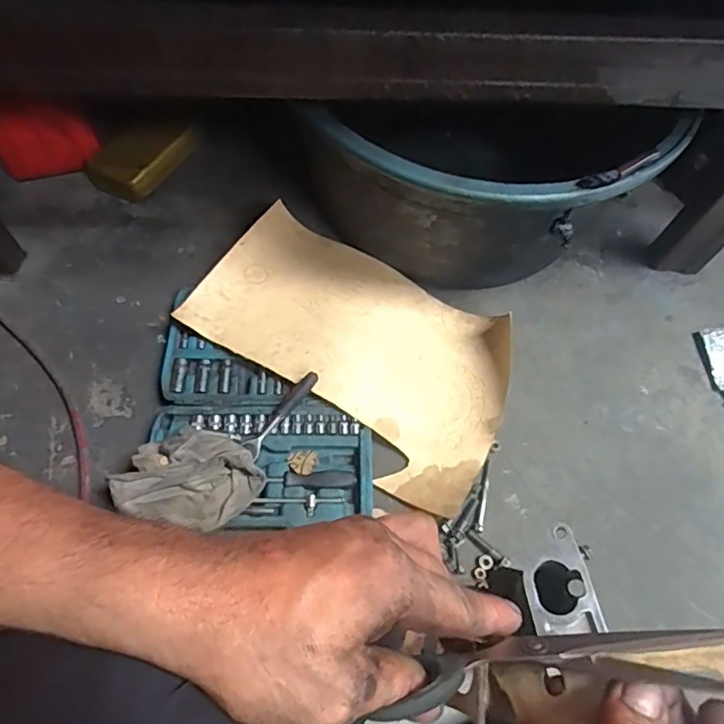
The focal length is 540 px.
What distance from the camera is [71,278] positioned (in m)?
0.858

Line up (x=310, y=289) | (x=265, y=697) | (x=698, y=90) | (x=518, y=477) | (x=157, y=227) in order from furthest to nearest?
(x=157, y=227) > (x=310, y=289) > (x=518, y=477) > (x=698, y=90) > (x=265, y=697)

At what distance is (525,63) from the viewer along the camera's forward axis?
21.81 inches

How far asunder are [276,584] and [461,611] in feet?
0.259

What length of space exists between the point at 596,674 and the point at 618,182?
1.789ft

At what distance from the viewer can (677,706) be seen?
212 millimetres

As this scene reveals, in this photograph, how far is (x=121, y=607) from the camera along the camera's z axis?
0.637ft

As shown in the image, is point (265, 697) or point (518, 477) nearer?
point (265, 697)

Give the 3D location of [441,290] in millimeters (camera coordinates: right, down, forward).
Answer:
(124, -111, 843)

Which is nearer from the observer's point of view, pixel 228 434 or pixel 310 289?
pixel 228 434

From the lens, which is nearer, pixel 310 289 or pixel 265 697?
pixel 265 697

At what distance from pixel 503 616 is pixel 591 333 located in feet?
2.211

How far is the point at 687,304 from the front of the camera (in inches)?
33.75

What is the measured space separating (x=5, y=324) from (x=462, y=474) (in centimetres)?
70.3

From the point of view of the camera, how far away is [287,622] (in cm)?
19.2

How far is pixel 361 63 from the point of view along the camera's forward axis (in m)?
0.551

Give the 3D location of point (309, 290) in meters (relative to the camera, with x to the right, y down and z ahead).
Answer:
(-0.077, -0.106, 0.805)

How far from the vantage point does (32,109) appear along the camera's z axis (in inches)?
34.05

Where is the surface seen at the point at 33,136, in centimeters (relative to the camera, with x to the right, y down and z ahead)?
(-54.1, -37.2, 89.4)

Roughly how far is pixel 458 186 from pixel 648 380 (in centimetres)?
43.6

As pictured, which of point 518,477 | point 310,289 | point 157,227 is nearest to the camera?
point 518,477

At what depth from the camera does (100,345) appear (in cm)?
80.8

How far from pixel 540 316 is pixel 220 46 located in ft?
1.865
